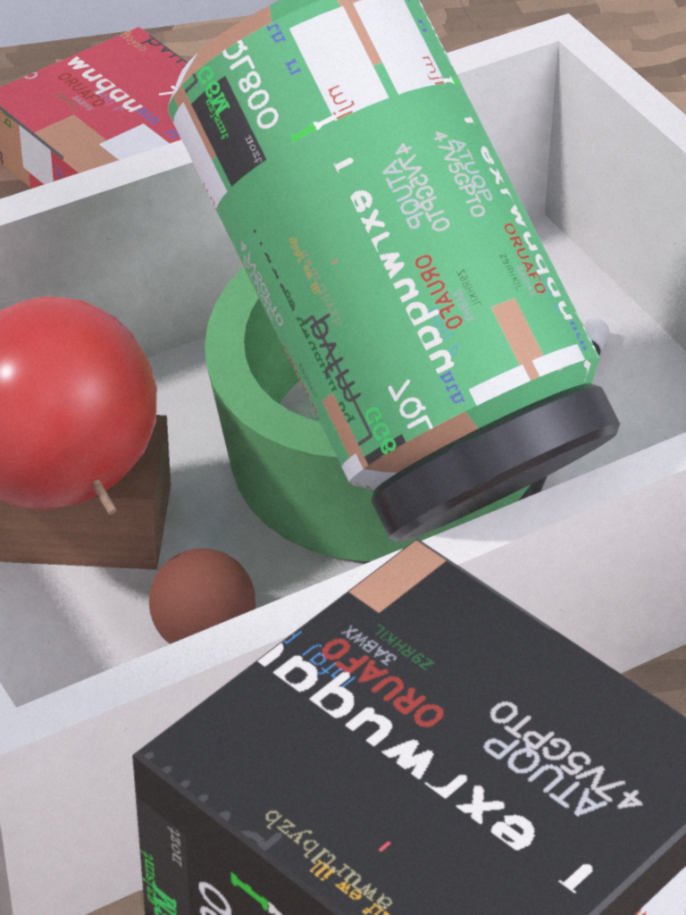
From where this photo was taken, how far away is the jar located at <391, 256>?
=> The jar located at <391, 256> has a depth from the camera of 0.626 m.
What's the depth to the ball located at <198, 593>?
=> The depth of the ball located at <198, 593> is 0.686 m.
Which one is deeper in the image, point <546, 619> or point <545, 159>?
=> Comparing how far point <545, 159> and point <546, 619> are from the camera, the farther is point <545, 159>.
So how far away from us is point <132, 703> in this picture?
=> Point <132, 703> appears at a camera distance of 0.600 m.
Camera distance of point <446, 785>?
=> The estimated depth of point <446, 785> from the camera is 0.394 m.
